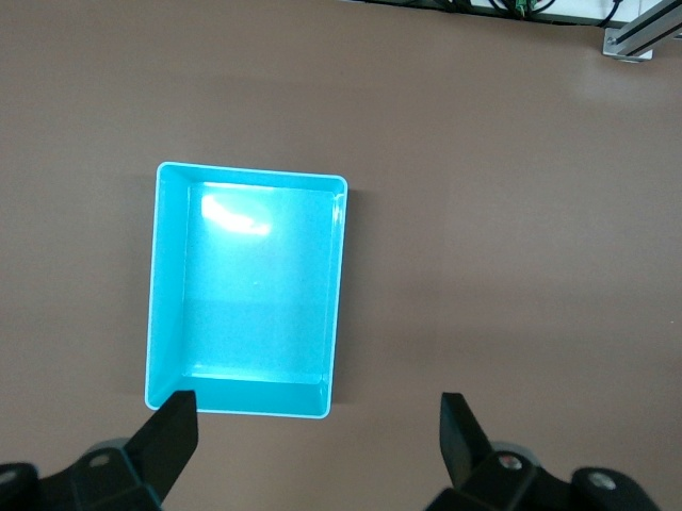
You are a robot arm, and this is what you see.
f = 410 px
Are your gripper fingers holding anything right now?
No, nothing.
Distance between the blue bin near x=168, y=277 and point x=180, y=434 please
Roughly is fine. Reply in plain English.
Estimated: 472 mm.
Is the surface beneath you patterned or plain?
Plain, with no bold pattern.
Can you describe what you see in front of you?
An empty, bright blue rectangular container sits on a plain brownish surface, left of centre. Two black gripper fingers reach in from the bottom corners. At the top right there is a metal bracket with some dark cables beside it.
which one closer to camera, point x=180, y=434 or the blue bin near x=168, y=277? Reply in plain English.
The nearer one is point x=180, y=434.
